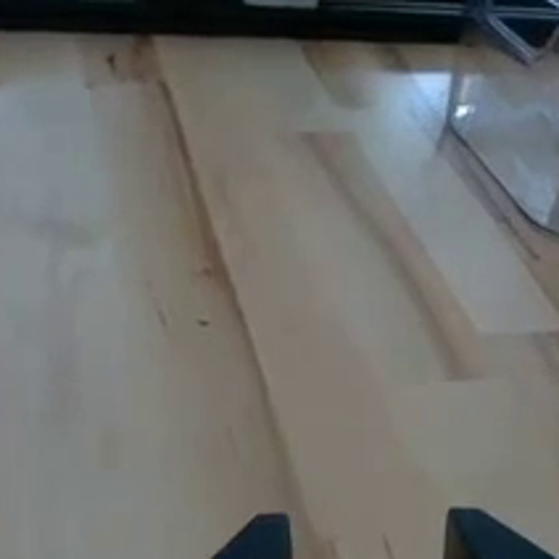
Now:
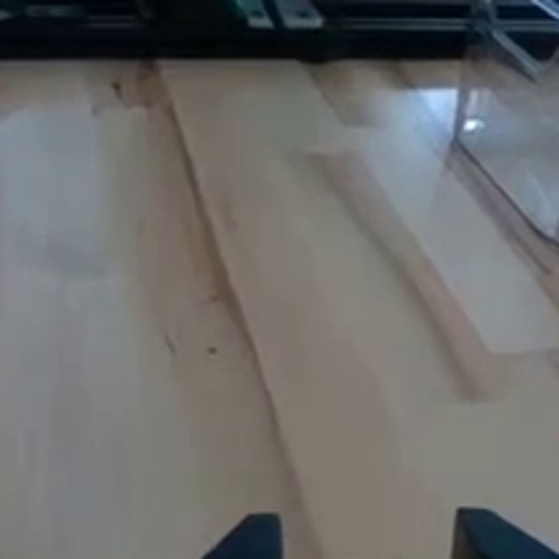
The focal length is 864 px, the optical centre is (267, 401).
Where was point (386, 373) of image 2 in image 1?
[375, 351]
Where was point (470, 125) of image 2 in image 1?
[462, 110]
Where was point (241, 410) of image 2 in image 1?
[232, 383]
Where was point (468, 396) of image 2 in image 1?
[456, 376]
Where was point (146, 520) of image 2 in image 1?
[137, 489]
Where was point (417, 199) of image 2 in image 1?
[409, 181]
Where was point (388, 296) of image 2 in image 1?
[379, 276]
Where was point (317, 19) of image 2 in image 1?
out of view
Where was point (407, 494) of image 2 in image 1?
[394, 469]
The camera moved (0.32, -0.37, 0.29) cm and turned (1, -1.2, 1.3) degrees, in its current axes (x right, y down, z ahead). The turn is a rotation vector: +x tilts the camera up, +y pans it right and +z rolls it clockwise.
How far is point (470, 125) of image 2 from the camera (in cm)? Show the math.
Same point in image 1: (462, 110)
Lens distortion: small
Corrected for the turn = (462, 110) rotated by (-1, 1.2, -1.3) degrees = (473, 121)
Parallax in y = 121 - 125 = -4 px, too small to triangulate
Estimated depth: about 50.5 cm
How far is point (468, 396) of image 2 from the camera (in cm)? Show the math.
Same point in image 1: (456, 376)
Lens distortion: small
Corrected for the turn = (456, 376) rotated by (-1, 1.2, -1.3) degrees = (475, 386)
Parallax in y = 386 - 396 = -10 px
Pixels from centre = 386 - 401 = -15 px
Depth = (focal length * move down - pixels from centre * move ahead) / parallax = (864 * (-0.37) - (-15) * 0.29) / (-10) = (-319.68 - (-4.35)) / (-10) = -315.33 / (-10) = 31.5 cm
